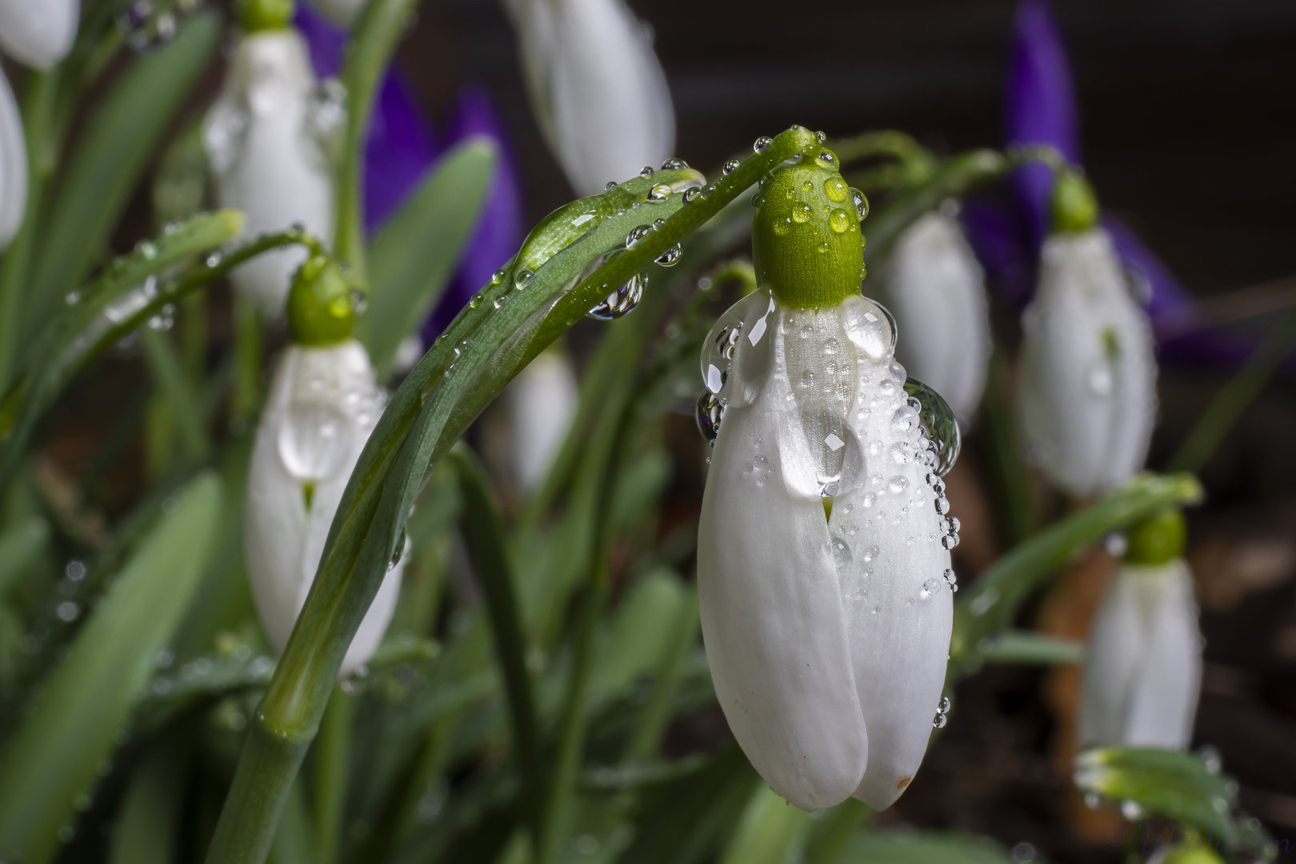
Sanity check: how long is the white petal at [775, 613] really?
1.7 centimeters
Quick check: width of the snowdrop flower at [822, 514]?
0.9 centimeters
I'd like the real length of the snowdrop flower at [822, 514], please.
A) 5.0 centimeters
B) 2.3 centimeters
B
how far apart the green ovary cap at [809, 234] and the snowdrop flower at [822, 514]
1.0 centimeters
